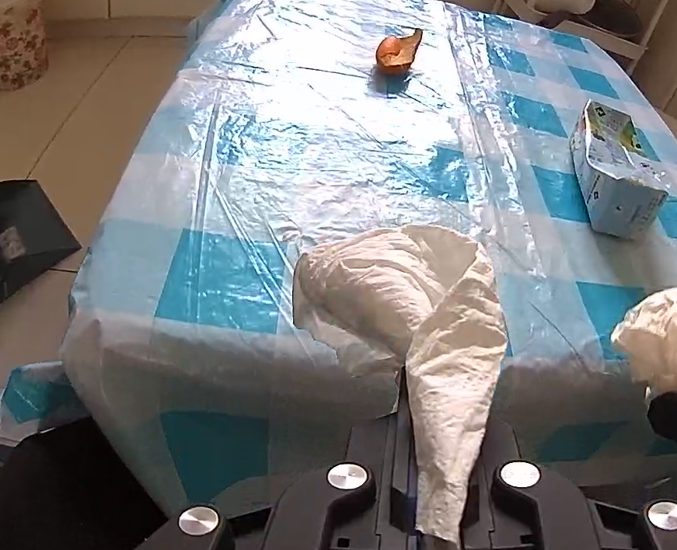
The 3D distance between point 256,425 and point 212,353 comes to 49 mm.
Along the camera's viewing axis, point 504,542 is 64 mm out.
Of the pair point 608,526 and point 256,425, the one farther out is point 256,425.
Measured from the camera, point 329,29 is 423 mm away.
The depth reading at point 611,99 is 445 mm.
